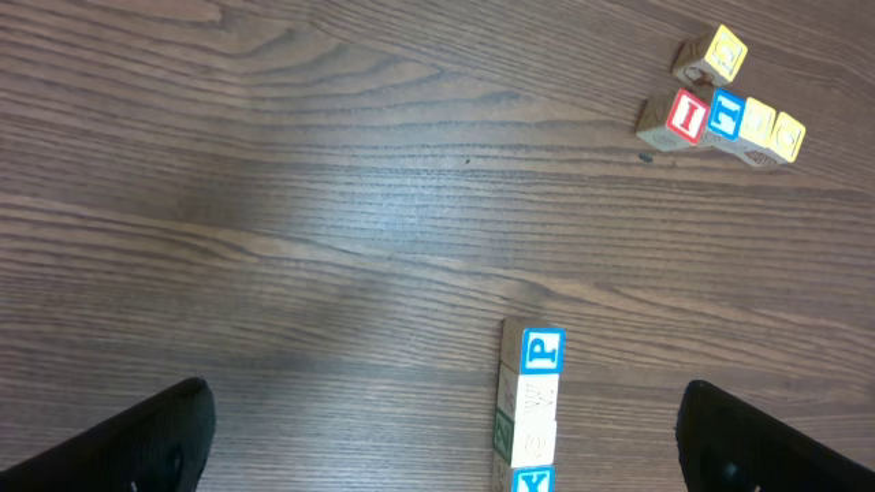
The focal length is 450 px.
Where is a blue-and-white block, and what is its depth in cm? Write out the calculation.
Location: (533, 342)
Edge pixels: (503, 345), (564, 351)
Size in the image = sqrt((564 - 503)^2 + (351 - 345)^2) = 61 px
Real size ≈ 3.9 cm
Distance = focal length * real size / size in the image = 450 * 3.9 / 61 = 28.8 cm
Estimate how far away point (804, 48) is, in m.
0.373
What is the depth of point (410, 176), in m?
0.282
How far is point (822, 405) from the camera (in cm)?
40.2
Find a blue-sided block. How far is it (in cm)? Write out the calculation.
Location: (728, 104)
Edge pixels: (721, 136), (730, 93)
Size in the image = sqrt((730 - 721)^2 + (136 - 93)^2) = 44 px
Real size ≈ 3.1 cm
Distance = focal length * real size / size in the image = 450 * 3.1 / 44 = 31.7 cm
